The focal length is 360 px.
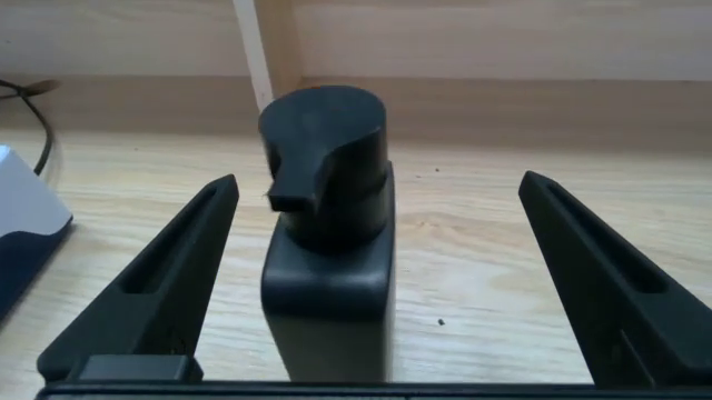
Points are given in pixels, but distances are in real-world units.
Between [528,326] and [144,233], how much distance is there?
267mm

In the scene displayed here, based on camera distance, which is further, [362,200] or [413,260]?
[413,260]

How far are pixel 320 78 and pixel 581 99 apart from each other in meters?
0.269

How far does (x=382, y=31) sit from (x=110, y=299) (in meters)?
0.358

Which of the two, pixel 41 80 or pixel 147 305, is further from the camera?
pixel 41 80

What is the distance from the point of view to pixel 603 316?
82mm

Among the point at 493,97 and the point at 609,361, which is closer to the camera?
the point at 609,361

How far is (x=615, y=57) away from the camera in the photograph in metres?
0.347

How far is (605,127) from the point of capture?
32.2 centimetres

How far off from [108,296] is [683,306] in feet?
0.379

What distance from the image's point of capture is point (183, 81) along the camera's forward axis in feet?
1.481

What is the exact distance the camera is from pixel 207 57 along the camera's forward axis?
1.439 ft

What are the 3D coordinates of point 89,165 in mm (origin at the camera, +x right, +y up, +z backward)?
(-248, 34, -340)

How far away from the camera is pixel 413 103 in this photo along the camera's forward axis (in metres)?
0.369

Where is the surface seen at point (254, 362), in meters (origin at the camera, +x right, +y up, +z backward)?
(-0.054, -0.088, -0.197)

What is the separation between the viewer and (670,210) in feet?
0.832

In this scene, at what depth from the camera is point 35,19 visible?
44.1 centimetres

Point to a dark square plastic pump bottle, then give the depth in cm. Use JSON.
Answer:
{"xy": [328, 300], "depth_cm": 9.5}
